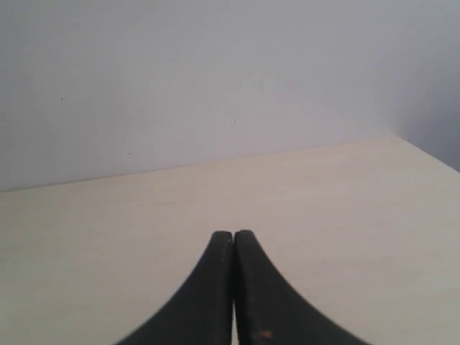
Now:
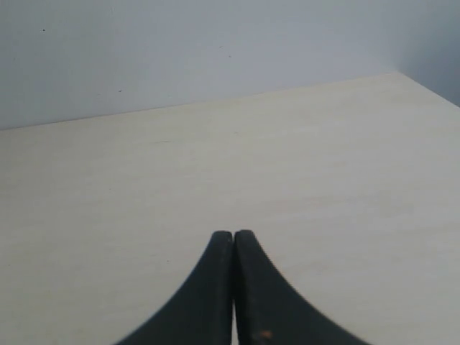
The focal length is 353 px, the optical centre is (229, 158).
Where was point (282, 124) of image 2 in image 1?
[284, 187]
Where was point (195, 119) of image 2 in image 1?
[200, 180]
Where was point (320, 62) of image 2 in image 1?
[320, 127]
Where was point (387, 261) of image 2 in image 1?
[393, 333]
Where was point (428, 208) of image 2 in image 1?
[432, 277]
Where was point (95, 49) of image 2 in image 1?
[108, 115]
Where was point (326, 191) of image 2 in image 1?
[330, 257]
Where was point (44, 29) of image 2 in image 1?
[61, 97]
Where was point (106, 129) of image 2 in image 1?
[113, 190]
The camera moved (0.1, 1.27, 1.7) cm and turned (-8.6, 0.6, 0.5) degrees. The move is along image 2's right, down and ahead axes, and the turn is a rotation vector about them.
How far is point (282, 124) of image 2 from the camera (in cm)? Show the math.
Same point in image 1: (284, 187)
Lens distortion: small
With the camera's turn undone = (284, 187) rotated by (8.6, -0.6, -0.5) degrees = (280, 133)
Shift in y = 133 - 124 = 9 px, too small to triangulate
Depth ≈ 56.8 cm
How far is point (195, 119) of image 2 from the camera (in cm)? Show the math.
Same point in image 1: (200, 180)
Lens distortion: small
With the camera's turn undone = (200, 180) rotated by (8.6, -0.6, -0.5) degrees = (196, 127)
Shift in y = 127 - 119 = 8 px, too small to triangulate
Depth ≈ 61.8 cm
